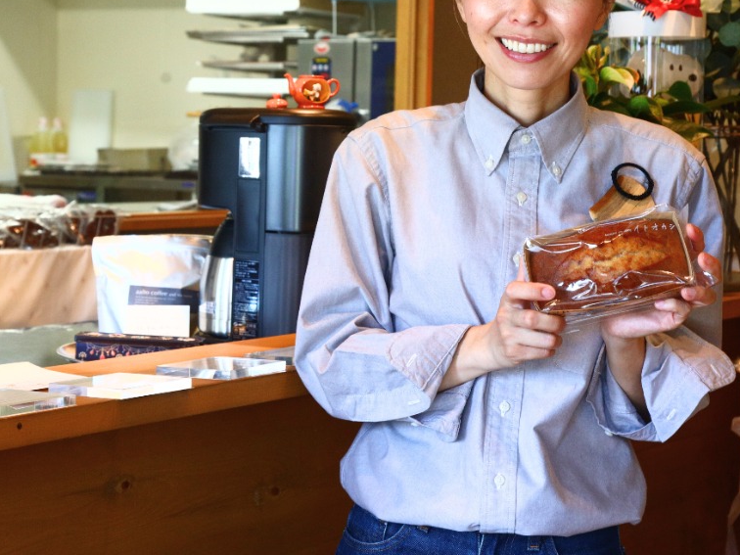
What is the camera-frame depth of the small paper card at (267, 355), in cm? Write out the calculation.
Edges: (246, 355), (293, 355)
Real size parallel to the image plane ≈ 6.1 cm
Apparent size = 293 - 246 = 47 px
Focal length ≈ 1240 px
Depth = focal length · real size / apparent size = 1240 · 6.1 / 47 = 160.9 cm
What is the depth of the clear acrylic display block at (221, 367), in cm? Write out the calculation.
Edges: (156, 368), (287, 367)
Real size parallel to the image plane ≈ 15.9 cm
Apparent size = √((287 - 156)² + (368 - 367)²) = 131 px
Depth = focal length · real size / apparent size = 1240 · 15.9 / 131 = 150.5 cm
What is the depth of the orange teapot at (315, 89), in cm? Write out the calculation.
Edges: (288, 86), (340, 88)
Real size parallel to the image plane ≈ 7.7 cm
Apparent size = √((340 - 288)² + (88 - 86)²) = 52 px
Depth = focal length · real size / apparent size = 1240 · 7.7 / 52 = 183.6 cm
